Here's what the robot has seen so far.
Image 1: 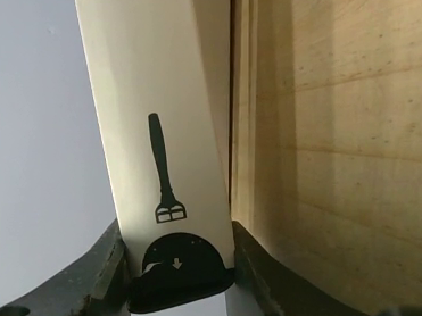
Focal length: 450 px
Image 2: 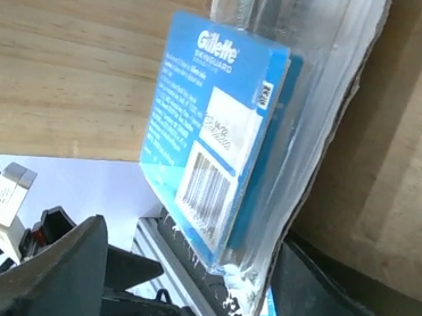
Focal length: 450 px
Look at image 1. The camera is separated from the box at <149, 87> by 11.9 centimeters.
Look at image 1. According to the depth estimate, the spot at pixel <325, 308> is 7.5 centimeters from the camera.
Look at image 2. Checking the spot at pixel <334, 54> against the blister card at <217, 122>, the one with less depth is the spot at pixel <334, 54>.
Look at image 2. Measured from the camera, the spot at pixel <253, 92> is 12.7 centimeters away.
